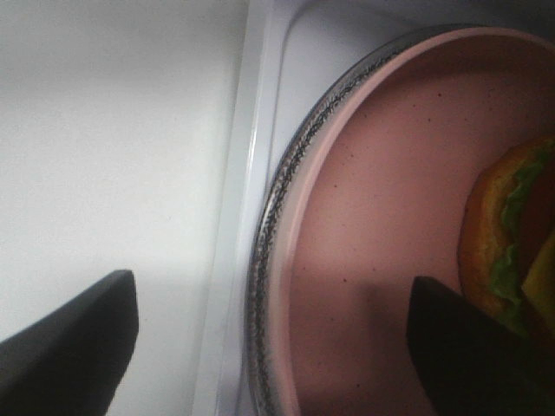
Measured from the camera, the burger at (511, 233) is 6.6in away.
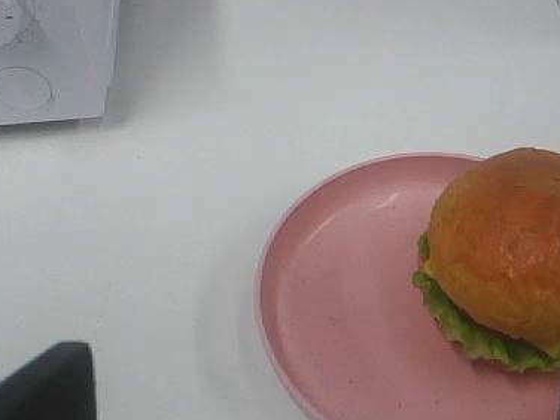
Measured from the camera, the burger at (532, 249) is 12.1in away.
